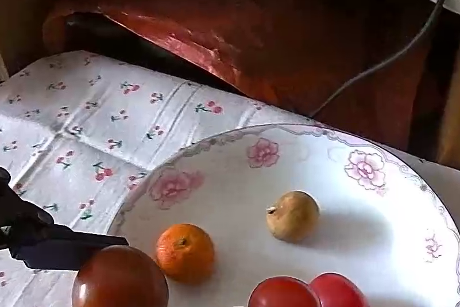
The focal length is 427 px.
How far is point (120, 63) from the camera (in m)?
0.338
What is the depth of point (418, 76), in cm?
35.2
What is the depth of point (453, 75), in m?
0.329
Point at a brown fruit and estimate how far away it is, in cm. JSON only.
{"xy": [293, 216], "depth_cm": 22.3}
